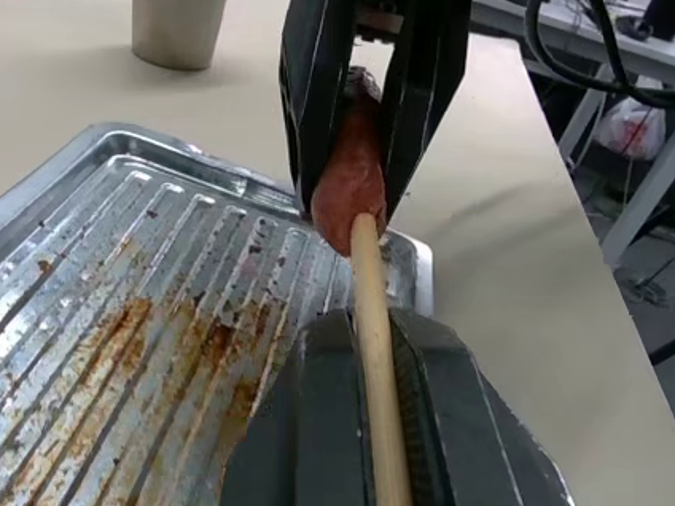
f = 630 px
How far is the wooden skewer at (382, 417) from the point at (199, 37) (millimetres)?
336 millimetres
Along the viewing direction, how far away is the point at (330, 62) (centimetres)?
14.1 centimetres
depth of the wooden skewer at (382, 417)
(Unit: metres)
0.073 metres
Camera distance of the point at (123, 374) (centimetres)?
16.3 centimetres
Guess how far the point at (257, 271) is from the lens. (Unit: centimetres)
21.6 centimetres
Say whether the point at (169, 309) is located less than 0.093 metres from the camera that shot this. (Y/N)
N
